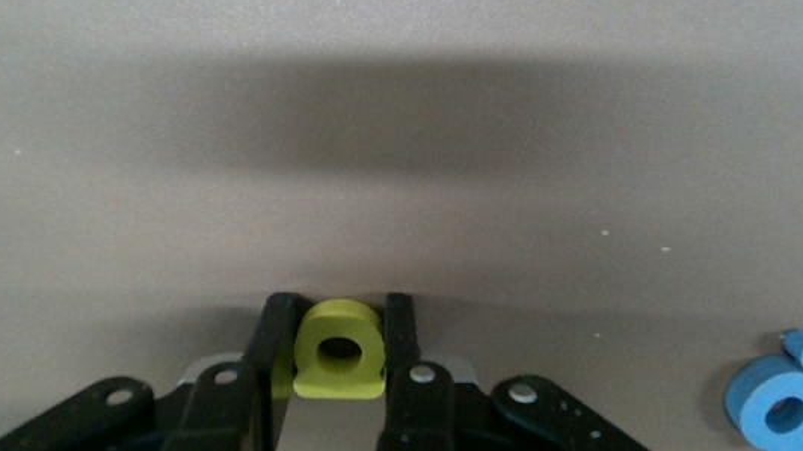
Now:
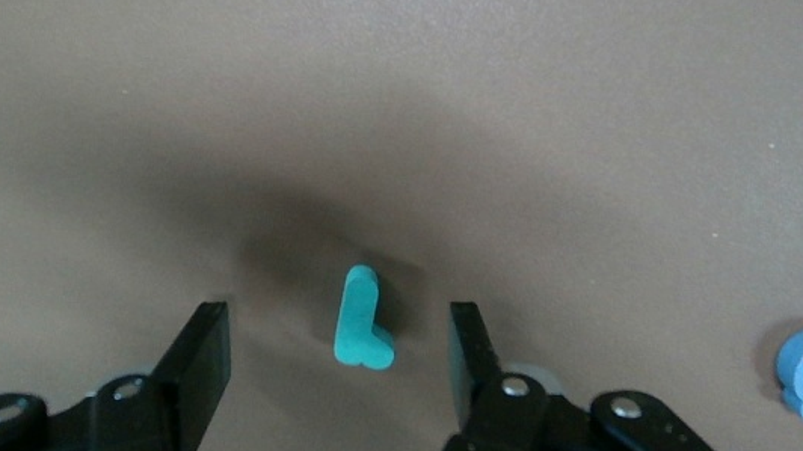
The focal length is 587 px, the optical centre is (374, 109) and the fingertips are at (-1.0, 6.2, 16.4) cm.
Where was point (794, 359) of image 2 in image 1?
[742, 396]
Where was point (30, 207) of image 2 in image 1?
out of view
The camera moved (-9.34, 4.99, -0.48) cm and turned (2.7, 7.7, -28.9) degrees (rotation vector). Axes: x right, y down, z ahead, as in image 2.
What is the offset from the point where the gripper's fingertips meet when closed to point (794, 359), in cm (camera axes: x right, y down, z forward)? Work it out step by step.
Same point in image 1: (742, 396)
Lens distortion: small
Corrected for the turn = (742, 396) rotated by (-2.7, -7.7, 28.9) degrees = (471, 535)
Parallax in x = 471 - 794 = -323 px
Pixels from centre = 471 - 374 = 97 px
Depth = (focal length × move right - pixels from centre × move ahead) / parallax = (587 × (-9.34) - 97 × (-0.48)) / (-323) = (-5482.58 - (-46.56)) / (-323) = -5436.02 / (-323) = 16.8 cm
Right of the camera ≈ 12.2 cm
Down from the camera ≈ 7.3 cm
From the fingertips = (right, down, depth) - fingertips = (12.2, 7.3, 16.8) - (-1.0, 6.2, 16.4) = (13.2, 1.1, 0.4) cm
Between the fingers? no
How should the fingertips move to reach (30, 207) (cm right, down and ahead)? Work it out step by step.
Same point in image 1: out of view, so can't triangulate
Estimated depth ≈ 15.7 cm
Right of the camera = (x - centre x) × depth / focal length = (30 - 374) × 15.7 / 587 = -9.2 cm
Down from the camera = (y - centre y) × depth / focal length = (207 - 109) × 15.7 / 587 = 2.6 cm
From the fingertips = (right, down, depth) - fingertips = (-9.2, 2.6, 15.7) - (-1.0, 6.2, 16.4) = (-8.2, -3.6, -0.7) cm
Between the fingers? no
